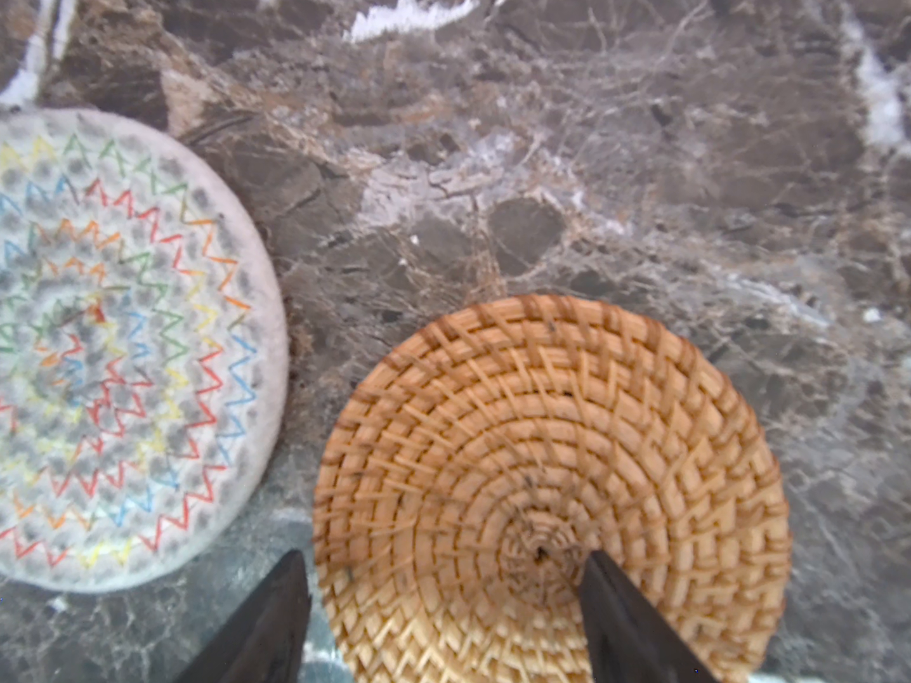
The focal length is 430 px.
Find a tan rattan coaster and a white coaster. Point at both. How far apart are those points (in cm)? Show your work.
Tan rattan coaster: pixel (547, 432), depth ≈ 9.3 cm
White coaster: pixel (73, 344), depth ≈ 10.0 cm
Gap across the image ≈ 11.1 cm
Depth gap = 10.0 − 9.3 = 0.7 cm
Straight-line distance = √(gap across the image² + depth gap²) = √(11.1² + 0.7²) = 11.1 cm
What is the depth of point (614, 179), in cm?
9.5
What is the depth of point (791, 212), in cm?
9.3
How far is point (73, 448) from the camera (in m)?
0.10
